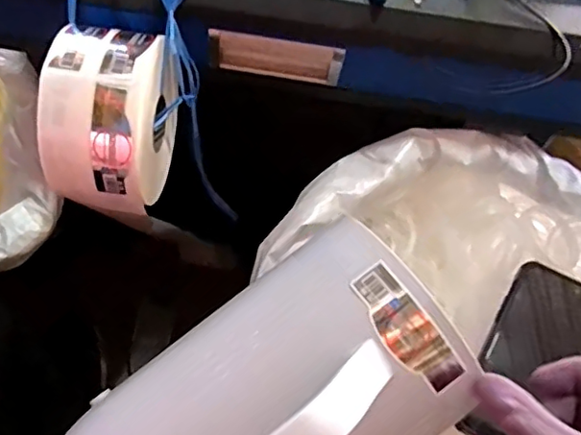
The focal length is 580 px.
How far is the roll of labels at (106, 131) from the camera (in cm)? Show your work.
Edge pixels: (111, 28), (113, 214)
Actual size ≈ 14.0 cm
Apparent size = sqrt((113 - 111)^2 + (214 - 28)^2) = 186 px
Depth = focal length * actual size / apparent size = 580 * 14.0 / 186 = 43.7 cm
